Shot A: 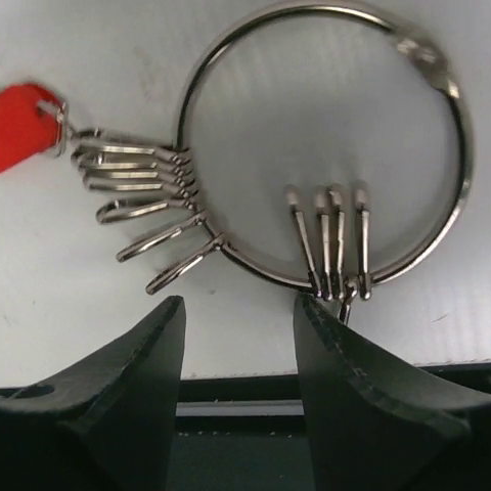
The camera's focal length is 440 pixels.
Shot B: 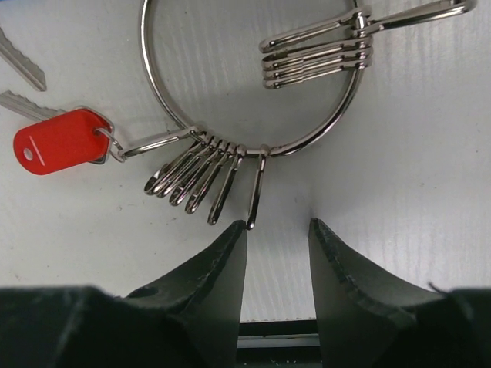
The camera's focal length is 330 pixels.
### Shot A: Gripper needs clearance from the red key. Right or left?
right

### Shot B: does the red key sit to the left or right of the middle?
left

